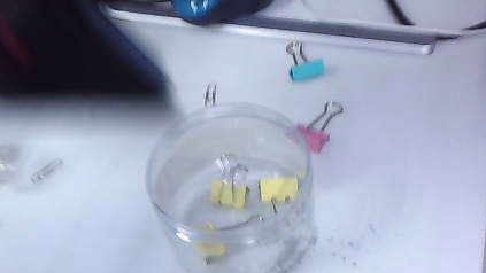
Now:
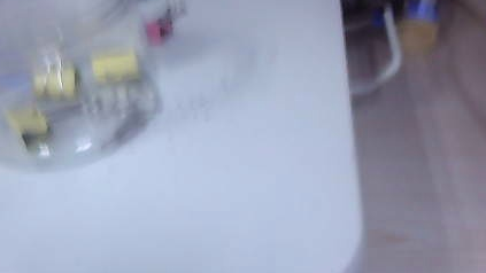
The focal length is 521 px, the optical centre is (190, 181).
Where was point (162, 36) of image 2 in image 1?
[321, 144]
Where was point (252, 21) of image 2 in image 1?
[405, 142]
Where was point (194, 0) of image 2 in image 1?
[353, 96]
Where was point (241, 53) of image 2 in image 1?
[391, 186]
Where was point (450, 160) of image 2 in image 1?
out of view
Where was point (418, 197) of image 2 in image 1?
out of view
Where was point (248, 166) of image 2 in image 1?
out of view
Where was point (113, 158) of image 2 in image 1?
out of view
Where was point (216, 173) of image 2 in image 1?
out of view
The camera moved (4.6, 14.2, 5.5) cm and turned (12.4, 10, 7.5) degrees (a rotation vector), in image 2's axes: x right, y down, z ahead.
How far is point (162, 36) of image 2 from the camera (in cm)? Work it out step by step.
Match in image 1: (321, 144)
Lens distortion: small
With the camera's turn undone = (321, 144) rotated by (-12.4, -10, -7.5) degrees = (229, 246)
Parallax in y = 246 − 36 = 210 px
Pixels from centre = 246 − 181 = 65 px
Depth = (focal length × move down − pixels from centre × move ahead) / parallax = (521 × 14.2 − 65 × 5.5) / 210 = (7398.2 − 357.5) / 210 = 7040.7 / 210 = 33.5 cm
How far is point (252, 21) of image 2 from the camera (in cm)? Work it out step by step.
Match in image 1: (405, 142)
Lens distortion: small
With the camera's turn undone = (405, 142) rotated by (-12.4, -10, -7.5) degrees = (306, 234)
Parallax in y = 234 − 21 = 213 px
Pixels from centre = 234 − 181 = 53 px
Depth = (focal length × move down − pixels from centre × move ahead) / parallax = (521 × 14.2 − 53 × 5.5) / 213 = (7398.2 − 291.5) / 213 = 7106.7 / 213 = 33.4 cm
